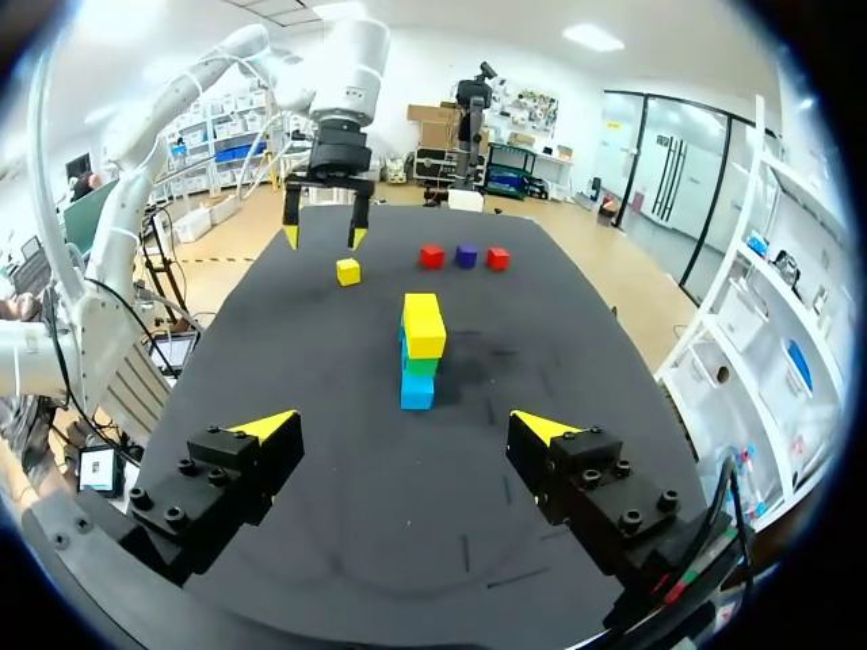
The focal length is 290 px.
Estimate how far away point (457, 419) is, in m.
0.280
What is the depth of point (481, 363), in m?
0.341
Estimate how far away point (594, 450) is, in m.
0.061
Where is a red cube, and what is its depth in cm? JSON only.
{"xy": [497, 256], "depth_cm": 50.8}
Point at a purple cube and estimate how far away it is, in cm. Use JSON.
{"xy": [468, 253], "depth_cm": 50.5}
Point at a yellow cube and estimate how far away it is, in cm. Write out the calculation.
Position in the image: (426, 331)
Edge pixels: (424, 312), (426, 357)
Apparent size = √((426 − 424)² + (357 − 312)²) = 45 px
Real size ≈ 4.0 cm
Distance = focal length × real size / apparent size = 290 × 4.0 / 45 = 25.8 cm
